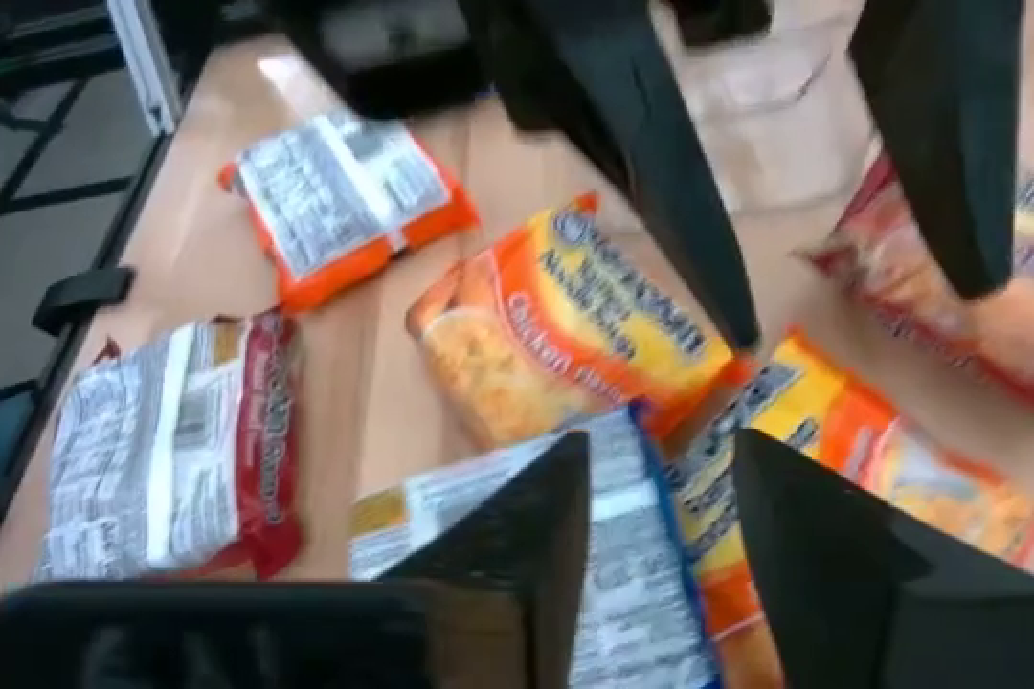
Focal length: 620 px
(1) Give me the width of the packet seen at [353, 198], please.
Solution: 10.1 cm
(2) What's the depth to the packet seen at [353, 198]?
Solution: 33.5 cm
